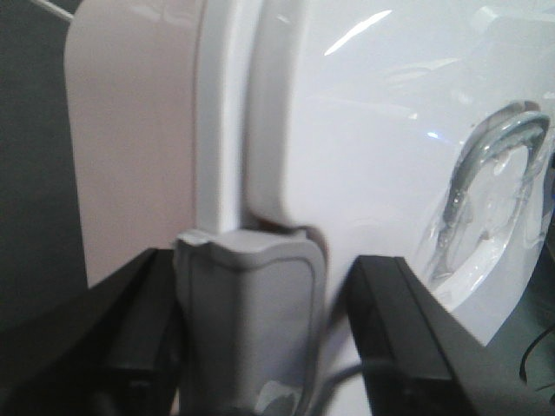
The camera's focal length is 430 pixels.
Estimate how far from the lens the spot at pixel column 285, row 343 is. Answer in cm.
Roughly 9.6 cm
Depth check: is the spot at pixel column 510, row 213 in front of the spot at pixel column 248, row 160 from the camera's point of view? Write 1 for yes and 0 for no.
0
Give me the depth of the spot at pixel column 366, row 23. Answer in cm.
Roughly 8.8 cm
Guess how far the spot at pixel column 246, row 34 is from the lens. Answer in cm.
Roughly 7.9 cm
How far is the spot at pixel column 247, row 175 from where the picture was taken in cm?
Roughly 8.8 cm
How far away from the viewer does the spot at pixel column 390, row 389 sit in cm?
Roughly 7.8 cm
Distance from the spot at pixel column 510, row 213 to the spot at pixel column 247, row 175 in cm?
Roughly 19.5 cm
